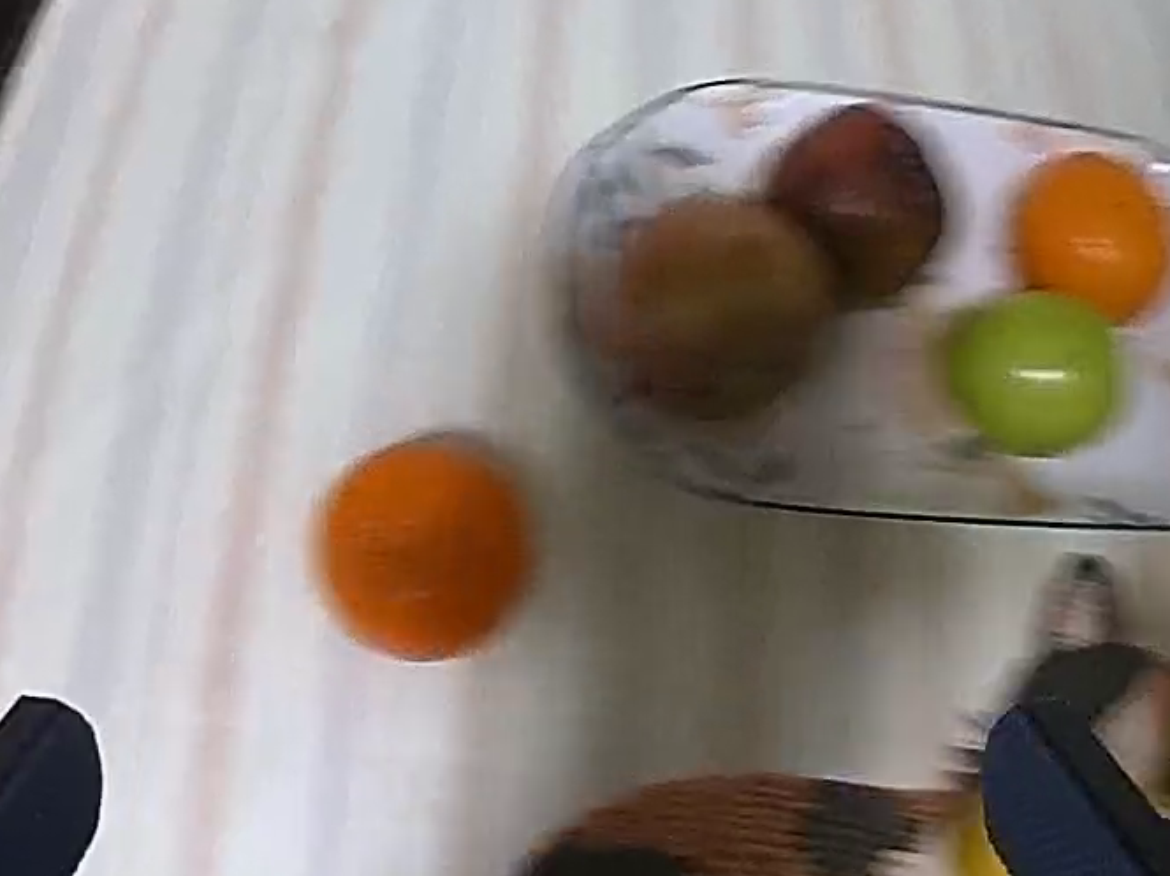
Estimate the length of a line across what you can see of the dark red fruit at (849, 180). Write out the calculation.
Actual size ~ 5.8 cm
Edges: (808, 125), (922, 277)
Size in the image = sqrt((922 - 808)**2 + (277 - 125)**2) = 190 px
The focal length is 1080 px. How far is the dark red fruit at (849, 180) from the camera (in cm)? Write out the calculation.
Depth = focal length * actual size / size in the image = 1080 * 5.8 / 190 = 33.0 cm
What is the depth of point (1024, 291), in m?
0.347
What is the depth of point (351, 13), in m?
0.419
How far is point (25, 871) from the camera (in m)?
0.087
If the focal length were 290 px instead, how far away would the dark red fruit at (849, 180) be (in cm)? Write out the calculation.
Depth = focal length * actual size / size in the image = 290 * 5.8 / 190 = 8.9 cm
